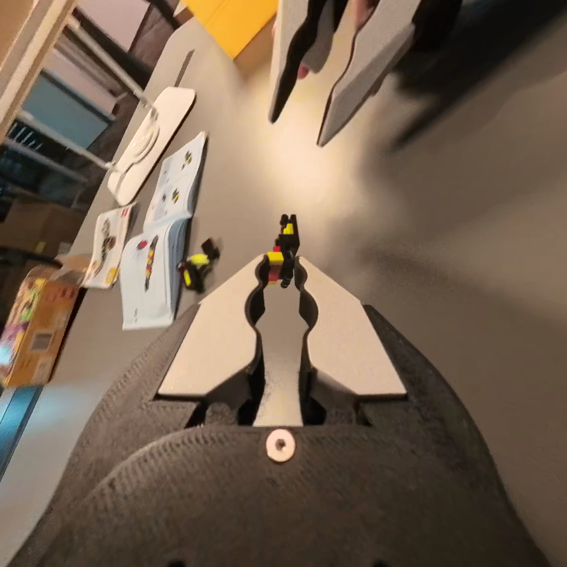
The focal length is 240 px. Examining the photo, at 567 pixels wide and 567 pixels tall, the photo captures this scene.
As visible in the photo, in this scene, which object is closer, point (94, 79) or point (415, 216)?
point (415, 216)

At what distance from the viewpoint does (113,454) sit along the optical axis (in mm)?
52

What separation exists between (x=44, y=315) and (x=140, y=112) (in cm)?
45.3

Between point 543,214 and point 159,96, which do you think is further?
point 159,96

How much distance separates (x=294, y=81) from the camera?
14.6 cm

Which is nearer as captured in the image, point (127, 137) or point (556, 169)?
point (556, 169)

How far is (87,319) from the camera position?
1.190 ft

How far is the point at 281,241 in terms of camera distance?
5.70 inches

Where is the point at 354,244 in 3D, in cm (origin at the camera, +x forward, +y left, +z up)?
(17.0, -5.1, 2.8)

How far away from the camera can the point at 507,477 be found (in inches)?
4.03

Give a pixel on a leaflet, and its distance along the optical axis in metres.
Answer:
[105,248], 0.389 metres

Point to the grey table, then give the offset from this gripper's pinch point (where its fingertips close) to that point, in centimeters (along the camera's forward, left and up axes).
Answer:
(414,276), offset (-0.8, -7.9, -1.1)

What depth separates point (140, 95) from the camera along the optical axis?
426mm

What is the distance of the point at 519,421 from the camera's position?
0.105 m

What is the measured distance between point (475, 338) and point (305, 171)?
7.01 inches

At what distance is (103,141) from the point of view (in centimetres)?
325.1

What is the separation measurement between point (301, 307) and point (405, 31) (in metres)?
0.142

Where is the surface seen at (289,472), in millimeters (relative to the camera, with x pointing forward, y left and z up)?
(46, -1, -37)

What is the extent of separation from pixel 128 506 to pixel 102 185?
0.641 metres
